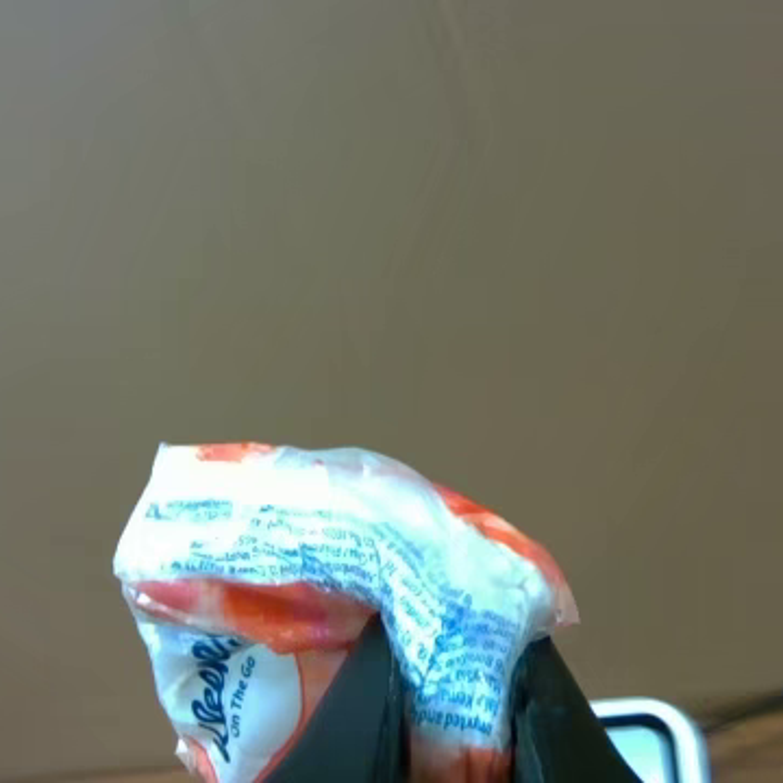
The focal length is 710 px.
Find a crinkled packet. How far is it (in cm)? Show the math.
Pixel: (290, 542)
Endpoints: (136, 614), (575, 610)
Size in pixels = √((575 - 136)² + (614 - 610)²) = 439 px
Real size ≈ 6.3 cm
Depth = focal length · real size / size in pixels = 710 · 6.3 / 439 = 10.2 cm
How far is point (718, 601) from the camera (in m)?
0.37
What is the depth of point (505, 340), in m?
0.33
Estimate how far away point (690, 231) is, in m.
0.29
